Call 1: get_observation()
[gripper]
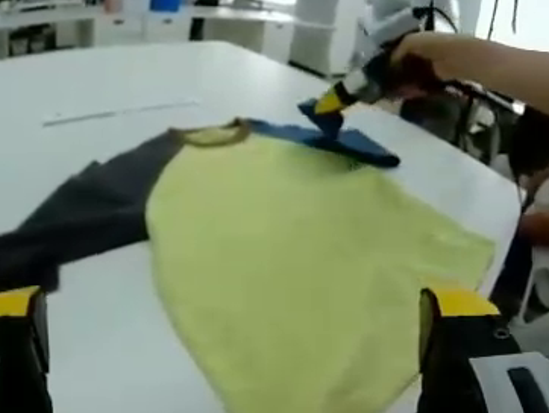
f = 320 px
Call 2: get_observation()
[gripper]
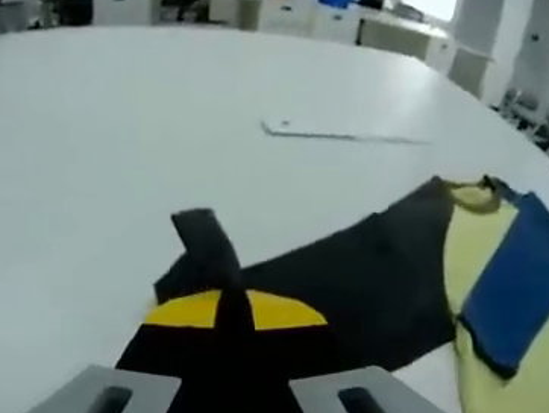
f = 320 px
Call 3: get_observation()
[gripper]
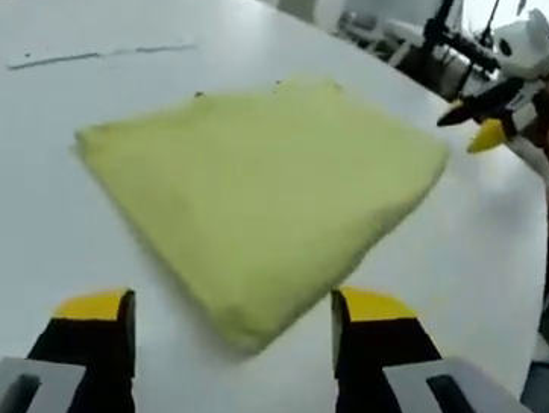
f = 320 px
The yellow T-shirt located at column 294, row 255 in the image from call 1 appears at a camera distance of 0.301 m.
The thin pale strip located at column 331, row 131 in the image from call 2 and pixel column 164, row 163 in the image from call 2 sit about 0.236 m from each other.
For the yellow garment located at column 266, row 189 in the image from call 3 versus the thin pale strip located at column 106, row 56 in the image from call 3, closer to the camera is the yellow garment.
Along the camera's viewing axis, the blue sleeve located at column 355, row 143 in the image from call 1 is 0.516 m out.
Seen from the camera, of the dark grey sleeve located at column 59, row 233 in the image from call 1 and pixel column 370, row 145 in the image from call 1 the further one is pixel column 370, row 145 in the image from call 1.
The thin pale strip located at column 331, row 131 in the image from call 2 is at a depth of 0.438 m.
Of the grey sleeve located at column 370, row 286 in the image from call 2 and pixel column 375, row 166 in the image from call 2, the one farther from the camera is pixel column 375, row 166 in the image from call 2.
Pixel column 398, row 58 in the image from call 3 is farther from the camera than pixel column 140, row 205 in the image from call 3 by 1.723 m.
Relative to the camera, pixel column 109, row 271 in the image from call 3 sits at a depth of 0.157 m.
